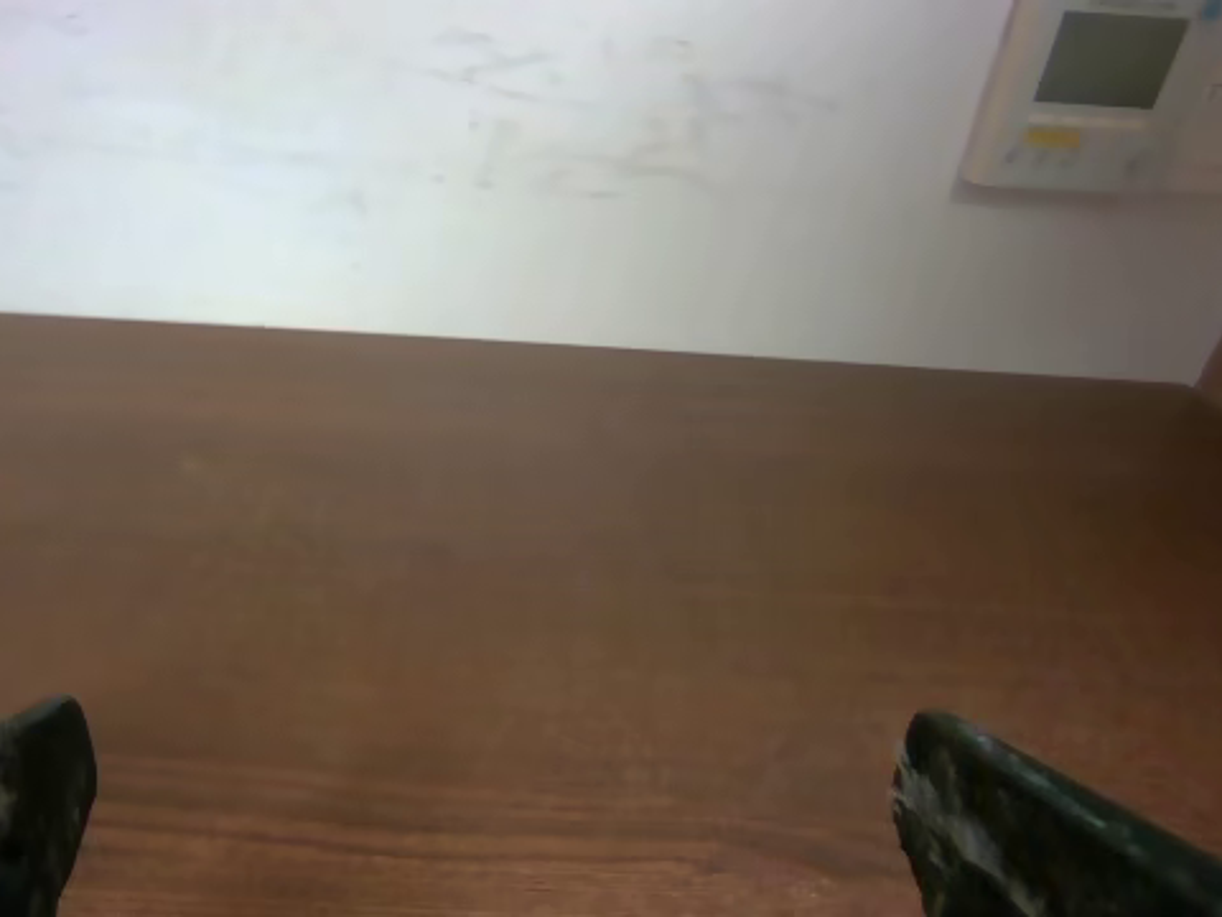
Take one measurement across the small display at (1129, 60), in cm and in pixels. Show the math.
Physical span ≈ 8.1 cm
Endpoints: (1050, 55), (1172, 63)
Span in pixels = sqrt((1172 - 1050)^2 + (63 - 55)^2) = 122 px
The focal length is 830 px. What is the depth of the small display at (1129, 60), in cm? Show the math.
Depth = focal length * physical span / span in pixels = 830 * 8.1 / 122 = 55.1 cm
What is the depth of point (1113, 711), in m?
0.339
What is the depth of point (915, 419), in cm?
56.6
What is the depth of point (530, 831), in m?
0.274
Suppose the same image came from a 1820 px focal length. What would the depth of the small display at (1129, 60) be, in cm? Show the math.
Depth = focal length * physical span / span in pixels = 1820 * 8.1 / 122 = 120.8 cm
